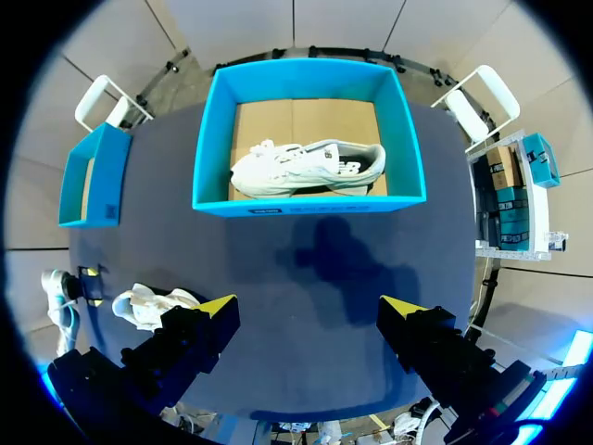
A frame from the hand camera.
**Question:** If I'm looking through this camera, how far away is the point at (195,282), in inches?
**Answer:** 15.4

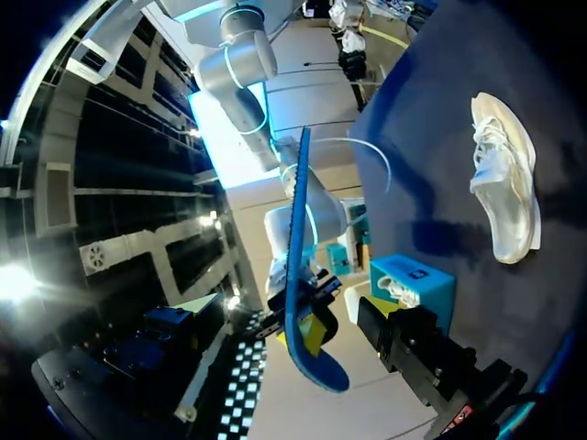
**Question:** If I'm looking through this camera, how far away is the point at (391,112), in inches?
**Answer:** 20.6

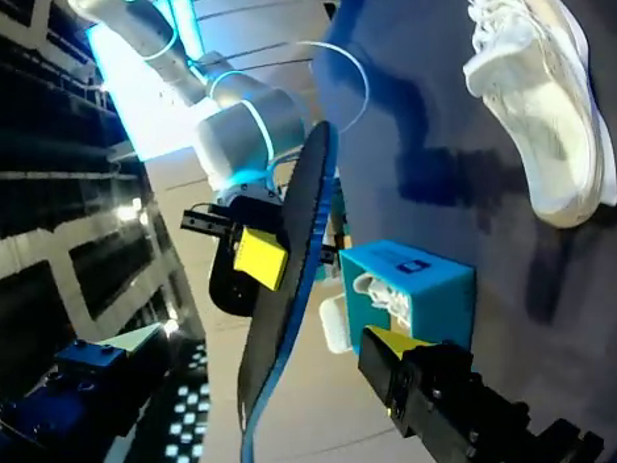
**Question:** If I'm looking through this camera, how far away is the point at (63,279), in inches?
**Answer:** 128.4

